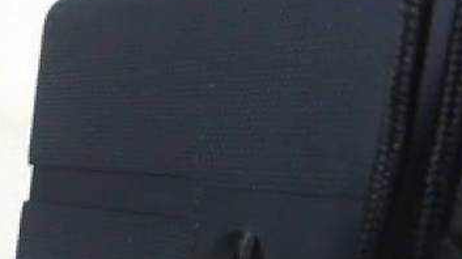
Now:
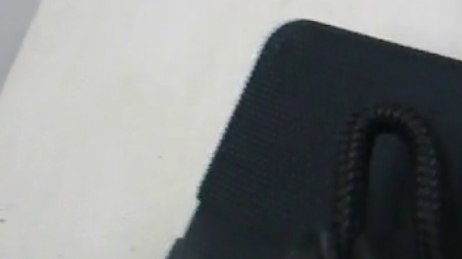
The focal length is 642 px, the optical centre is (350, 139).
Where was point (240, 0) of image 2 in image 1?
hidden
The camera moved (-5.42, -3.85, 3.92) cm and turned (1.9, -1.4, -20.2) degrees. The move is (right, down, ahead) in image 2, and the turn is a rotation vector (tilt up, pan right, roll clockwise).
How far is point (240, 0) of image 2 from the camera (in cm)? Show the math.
Same point in image 1: hidden, so can't triangulate
Depth by eye: about 28.6 cm
